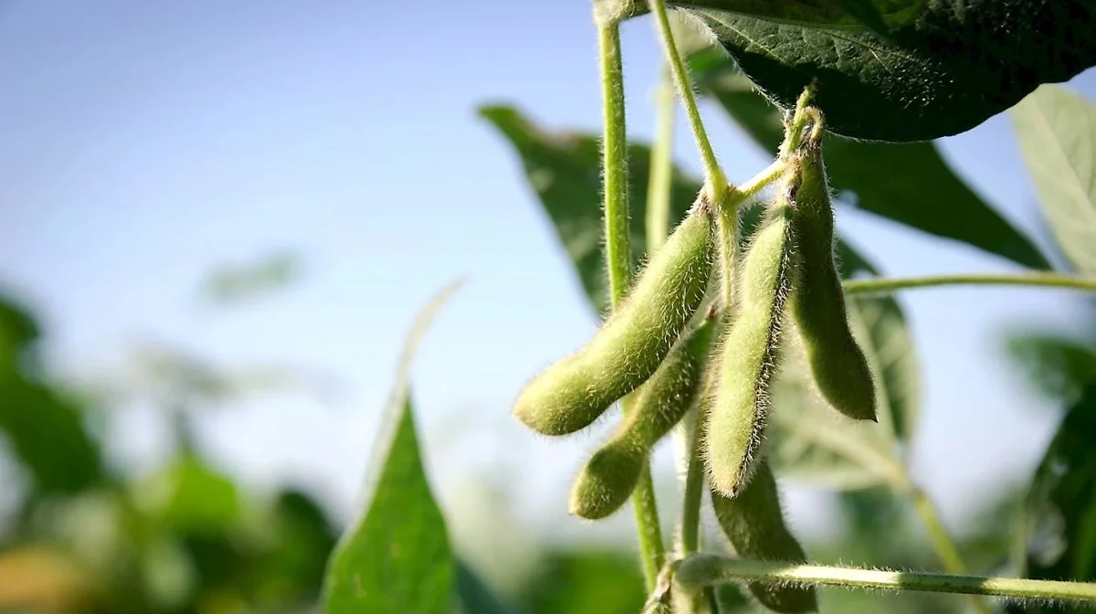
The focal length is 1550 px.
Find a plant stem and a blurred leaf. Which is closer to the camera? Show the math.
Plant stem: at (624, 267), depth ≈ 23.7 cm
Blurred leaf: at (878, 174), depth ≈ 30.1 cm
Depths: 23.7 < 30.1
Answer: plant stem
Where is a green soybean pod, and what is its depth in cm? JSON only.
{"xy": [750, 353], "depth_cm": 21.7}
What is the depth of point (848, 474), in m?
0.38
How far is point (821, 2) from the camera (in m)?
0.23
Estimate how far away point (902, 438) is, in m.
0.37
